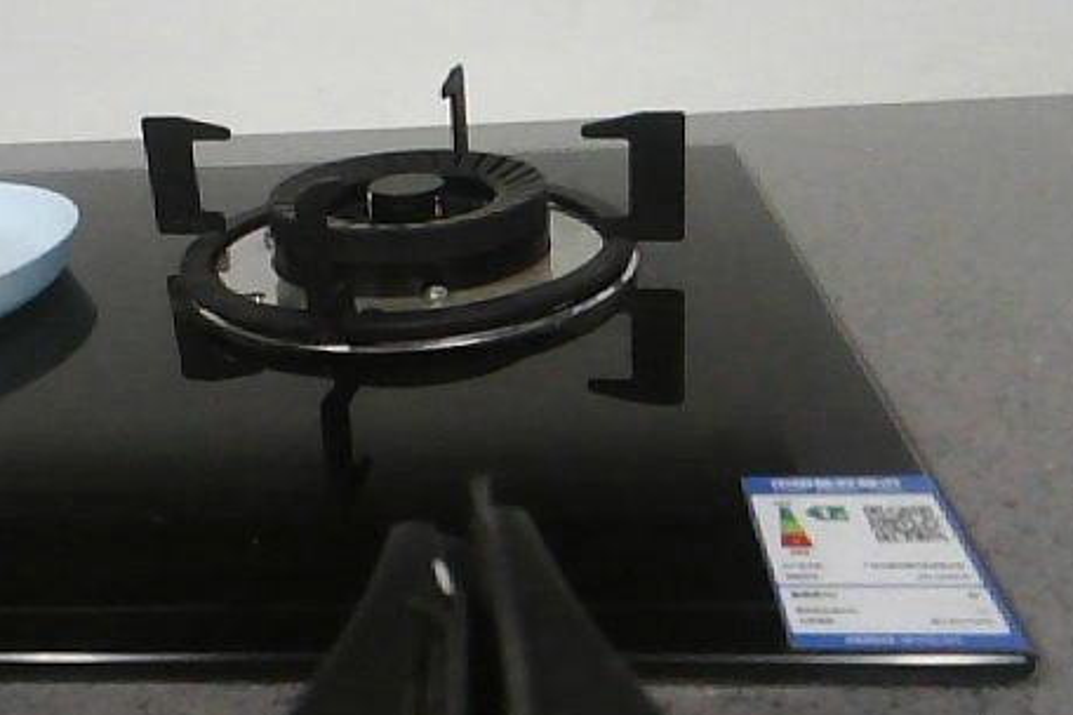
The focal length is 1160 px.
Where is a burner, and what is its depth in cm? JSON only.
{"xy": [427, 248], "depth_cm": 40.5}
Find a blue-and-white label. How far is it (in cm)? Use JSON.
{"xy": [876, 570], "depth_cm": 25.6}
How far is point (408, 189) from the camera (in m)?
0.444
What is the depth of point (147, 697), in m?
0.244
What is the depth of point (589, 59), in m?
0.708
